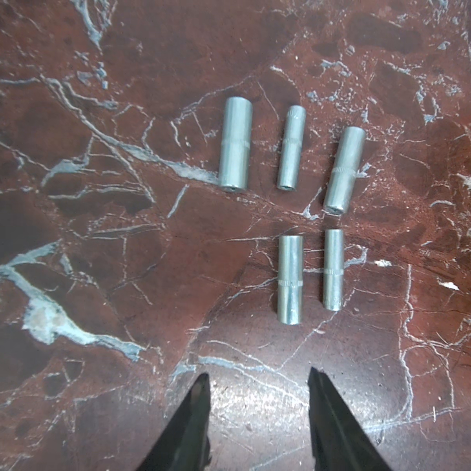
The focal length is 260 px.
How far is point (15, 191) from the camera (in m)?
0.147
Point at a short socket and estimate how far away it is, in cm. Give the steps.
Location: (236, 125)
Edge pixels: (221, 143), (250, 145)
Apparent size = √((250 − 221)² + (145 − 143)²) = 29 px
True size ≈ 1.6 cm
Distance = focal length × true size / apparent size = 260 × 1.6 / 29 = 14.3 cm
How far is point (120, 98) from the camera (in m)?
0.155
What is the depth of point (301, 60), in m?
0.169
